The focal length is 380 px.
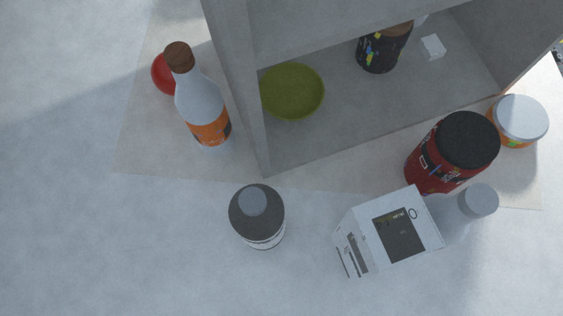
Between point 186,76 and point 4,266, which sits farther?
point 4,266

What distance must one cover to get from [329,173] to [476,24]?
1.145ft

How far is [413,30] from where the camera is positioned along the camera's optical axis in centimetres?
66.2

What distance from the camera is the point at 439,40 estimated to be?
63.3cm

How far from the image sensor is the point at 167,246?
0.556 m

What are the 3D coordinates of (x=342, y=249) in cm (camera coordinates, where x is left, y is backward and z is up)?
(-8.1, -50.5, -12.2)

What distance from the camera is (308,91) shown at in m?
0.617

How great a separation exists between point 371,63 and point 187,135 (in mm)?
320

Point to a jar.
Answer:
(452, 153)

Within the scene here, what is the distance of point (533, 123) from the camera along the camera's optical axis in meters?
0.574

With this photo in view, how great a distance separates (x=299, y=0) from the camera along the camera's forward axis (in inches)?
12.56

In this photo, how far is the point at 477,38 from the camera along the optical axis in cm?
62.9

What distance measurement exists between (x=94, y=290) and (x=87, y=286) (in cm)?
1.2

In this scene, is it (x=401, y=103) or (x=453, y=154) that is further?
(x=401, y=103)

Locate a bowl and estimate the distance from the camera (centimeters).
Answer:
(291, 91), 62.0 centimeters

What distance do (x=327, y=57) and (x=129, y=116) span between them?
0.349 metres

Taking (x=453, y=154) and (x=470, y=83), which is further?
(x=470, y=83)

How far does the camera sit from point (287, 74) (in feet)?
2.040

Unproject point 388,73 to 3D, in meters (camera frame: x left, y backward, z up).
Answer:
(-0.179, -0.633, 0.142)

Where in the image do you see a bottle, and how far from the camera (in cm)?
(199,101), 45.6 cm

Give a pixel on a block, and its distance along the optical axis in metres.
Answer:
(431,47), 0.628 metres
